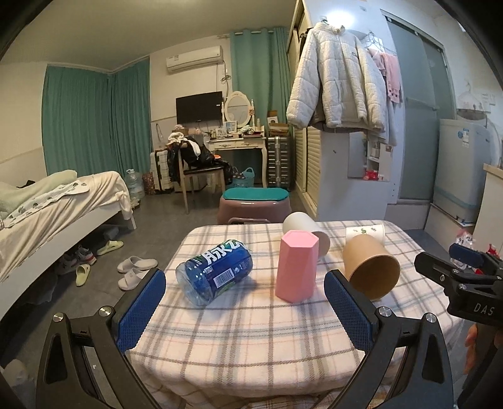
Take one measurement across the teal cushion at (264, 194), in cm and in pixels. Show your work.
True size ~ 30.7 cm
Endpoints: (223, 194), (288, 194)
Size in the image = 288 - 223 = 65 px
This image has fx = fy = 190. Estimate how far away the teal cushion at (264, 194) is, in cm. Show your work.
Depth = focal length * true size / size in the image = 190 * 30.7 / 65 = 89.7 cm
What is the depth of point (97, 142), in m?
2.48
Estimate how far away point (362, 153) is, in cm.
130.9
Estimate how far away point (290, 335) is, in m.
0.21
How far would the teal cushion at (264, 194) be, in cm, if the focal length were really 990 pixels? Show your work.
Depth = focal length * true size / size in the image = 990 * 30.7 / 65 = 467.6 cm
